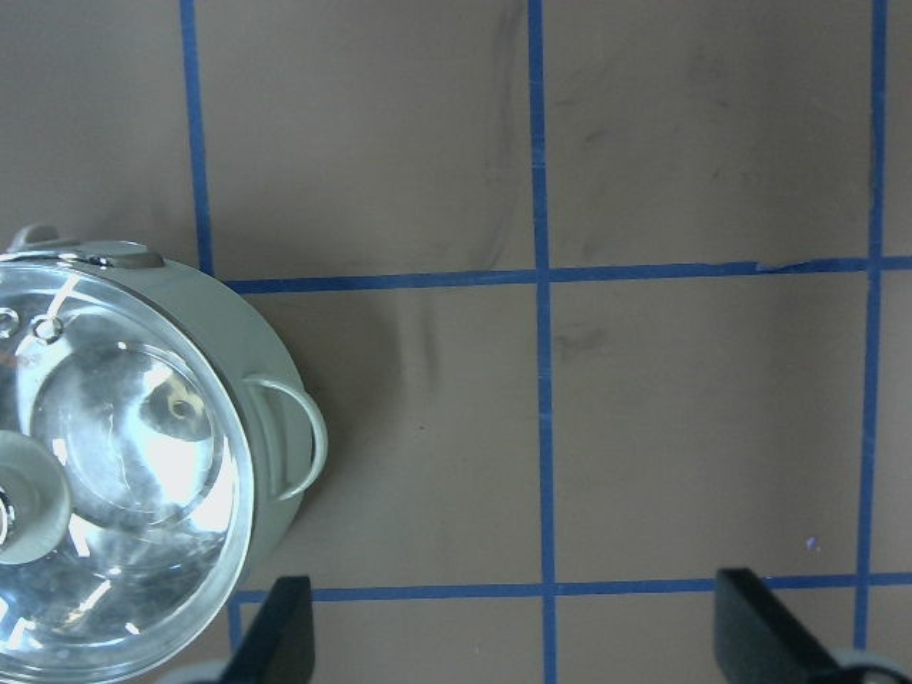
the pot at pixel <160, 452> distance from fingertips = 35.0 centimeters
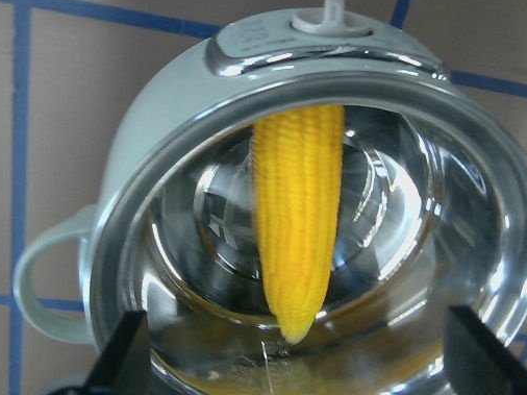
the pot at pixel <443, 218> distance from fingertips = 17.4 centimeters
